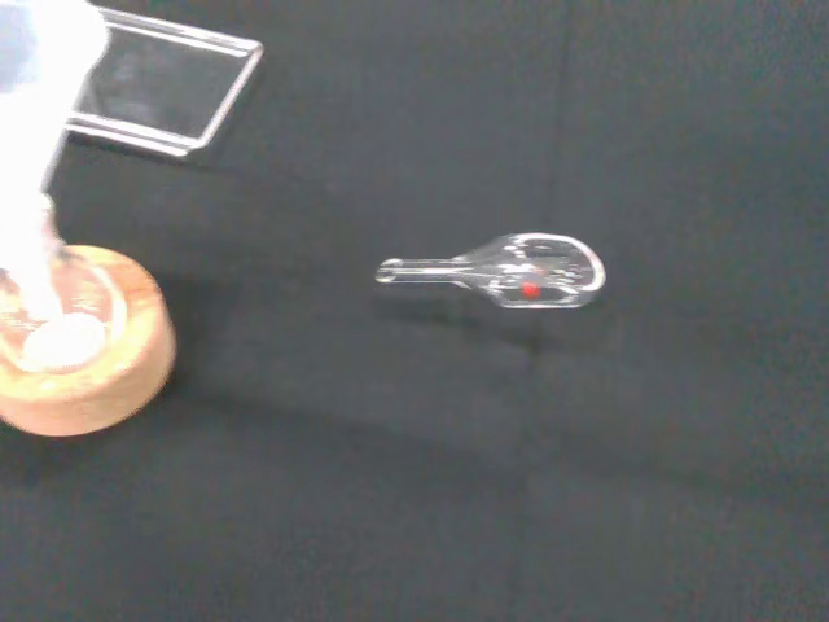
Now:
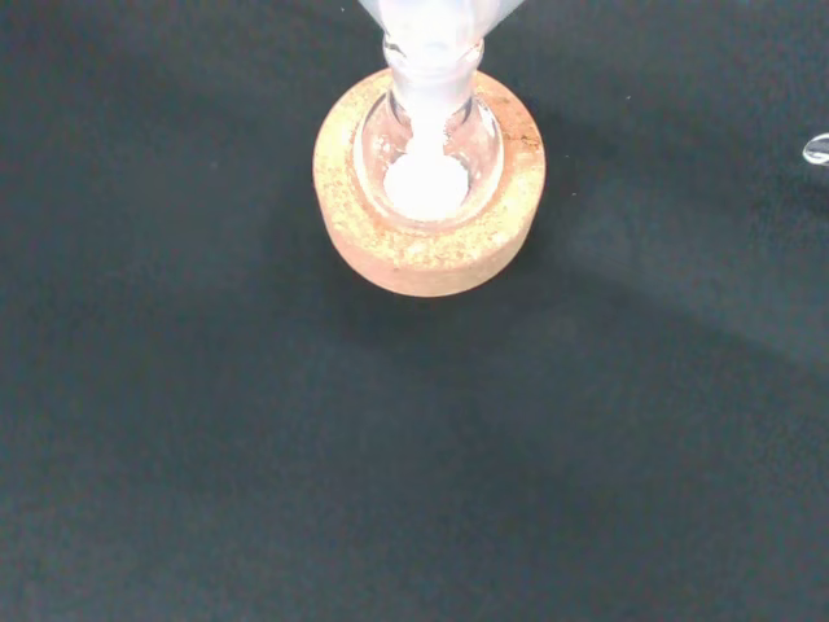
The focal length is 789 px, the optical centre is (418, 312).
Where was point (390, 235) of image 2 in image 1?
[23, 379]
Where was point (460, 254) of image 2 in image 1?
[87, 384]
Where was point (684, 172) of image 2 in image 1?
[295, 305]
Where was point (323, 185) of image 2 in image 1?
out of view
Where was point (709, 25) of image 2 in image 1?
[306, 203]
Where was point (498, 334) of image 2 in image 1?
[144, 453]
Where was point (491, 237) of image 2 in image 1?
[114, 366]
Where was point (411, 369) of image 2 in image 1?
[64, 497]
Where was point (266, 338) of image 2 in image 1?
out of view
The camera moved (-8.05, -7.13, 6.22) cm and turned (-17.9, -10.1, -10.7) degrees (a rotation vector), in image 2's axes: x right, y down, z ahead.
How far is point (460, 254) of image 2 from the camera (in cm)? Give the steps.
Same point in image 1: (87, 384)
Lens distortion: small
Corrected for the turn = (87, 384) rotated by (17.9, 10.1, 10.7) degrees = (249, 89)
Shift in x = 249 - 460 = -211 px
Pixels from centre = 249 - 418 = -169 px
Depth = (focal length * move right - pixels from centre * move ahead) / shift = (789 * (-8.05) - (-169) * 6.22) / (-211) = (-6351.45 - (-1051.18)) / (-211) = -5300.27 / (-211) = 25.1 cm
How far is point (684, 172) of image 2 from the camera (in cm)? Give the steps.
Same point in image 1: (295, 305)
Lens distortion: small
Corrected for the turn = (295, 305) rotated by (17.9, 10.1, 10.7) degrees = (460, 41)
Shift in x = 460 - 684 = -224 px
Pixels from centre = 460 - 418 = 42 px
Depth = (focal length * move right - pixels from centre * move ahead) / shift = (789 * (-8.05) - 42 * 6.22) / (-224) = (-6351.45 - 261.24) / (-224) = -6612.69 / (-224) = 29.5 cm
